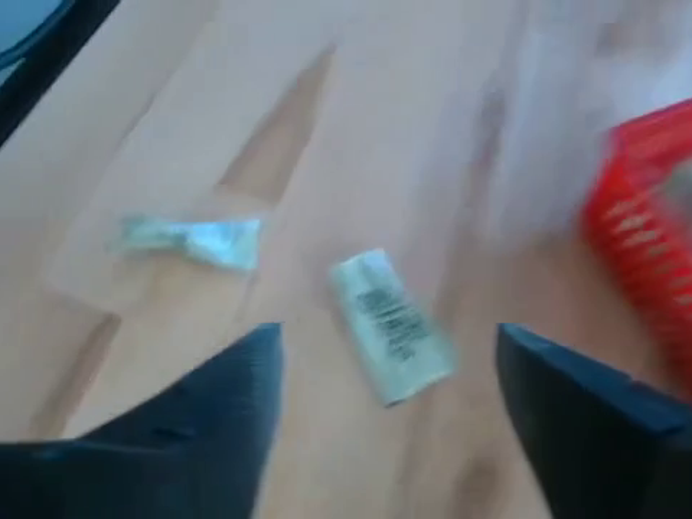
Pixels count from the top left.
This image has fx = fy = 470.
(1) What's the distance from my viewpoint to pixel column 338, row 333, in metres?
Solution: 0.198
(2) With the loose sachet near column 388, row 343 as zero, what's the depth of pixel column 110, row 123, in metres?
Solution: 0.035
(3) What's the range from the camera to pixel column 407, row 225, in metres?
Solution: 0.223
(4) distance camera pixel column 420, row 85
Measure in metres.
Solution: 0.261
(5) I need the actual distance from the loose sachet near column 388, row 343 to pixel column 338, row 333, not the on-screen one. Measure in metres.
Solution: 0.022
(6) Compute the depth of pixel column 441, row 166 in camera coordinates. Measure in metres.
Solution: 0.239
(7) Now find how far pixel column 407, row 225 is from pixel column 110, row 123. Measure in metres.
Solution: 0.156
